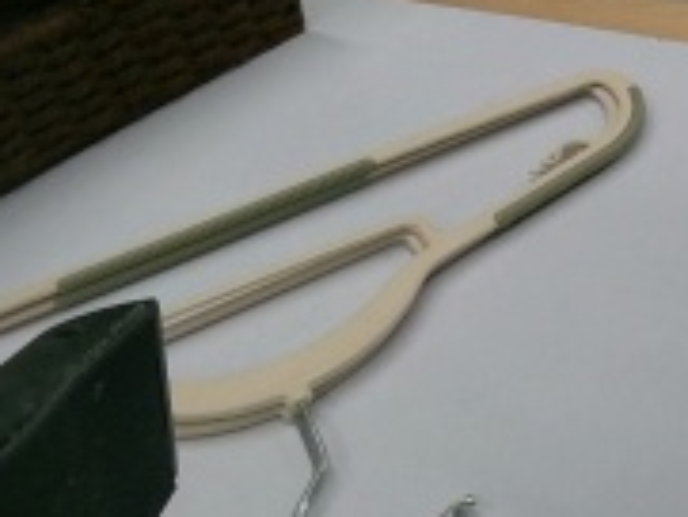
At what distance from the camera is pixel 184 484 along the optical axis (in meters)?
0.279

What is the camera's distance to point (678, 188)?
0.332m

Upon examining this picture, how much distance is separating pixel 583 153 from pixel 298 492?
196 millimetres

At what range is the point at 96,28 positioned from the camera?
0.478 metres

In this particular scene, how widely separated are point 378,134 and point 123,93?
0.529ft

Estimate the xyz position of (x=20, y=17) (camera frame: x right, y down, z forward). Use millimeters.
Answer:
(-168, -127, 468)

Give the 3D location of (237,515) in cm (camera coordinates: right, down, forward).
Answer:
(-3.2, 8.0, 26.2)

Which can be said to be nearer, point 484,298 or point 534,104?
point 484,298

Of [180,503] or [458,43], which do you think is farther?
[458,43]

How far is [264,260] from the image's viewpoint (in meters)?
0.368

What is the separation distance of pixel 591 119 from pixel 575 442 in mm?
198

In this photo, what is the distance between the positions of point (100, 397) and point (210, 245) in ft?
0.999

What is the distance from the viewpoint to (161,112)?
20.37 inches

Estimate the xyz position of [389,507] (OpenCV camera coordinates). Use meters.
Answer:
(0.014, 0.075, 0.248)

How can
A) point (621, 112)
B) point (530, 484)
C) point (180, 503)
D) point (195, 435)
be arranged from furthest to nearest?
point (621, 112) → point (195, 435) → point (180, 503) → point (530, 484)

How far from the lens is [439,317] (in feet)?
1.015

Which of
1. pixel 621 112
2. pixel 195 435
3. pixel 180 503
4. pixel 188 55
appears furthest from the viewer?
pixel 188 55

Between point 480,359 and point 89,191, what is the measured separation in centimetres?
25.6

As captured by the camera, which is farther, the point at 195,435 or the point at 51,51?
the point at 51,51

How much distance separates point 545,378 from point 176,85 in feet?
1.092

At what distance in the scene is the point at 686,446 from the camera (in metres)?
0.234

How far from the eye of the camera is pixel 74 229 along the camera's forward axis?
1.403 feet

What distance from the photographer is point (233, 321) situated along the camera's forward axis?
340 mm
